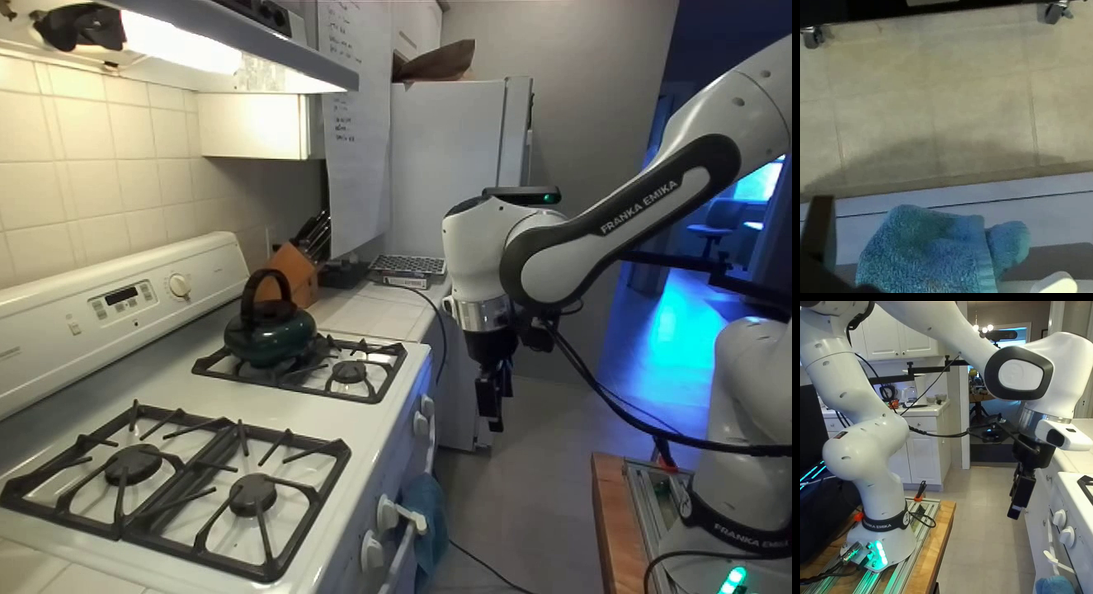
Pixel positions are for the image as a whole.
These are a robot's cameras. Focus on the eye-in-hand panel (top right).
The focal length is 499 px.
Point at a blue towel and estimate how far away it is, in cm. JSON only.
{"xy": [925, 270], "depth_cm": 41.7}
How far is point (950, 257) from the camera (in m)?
0.43
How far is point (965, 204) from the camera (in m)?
0.91
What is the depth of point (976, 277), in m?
0.40
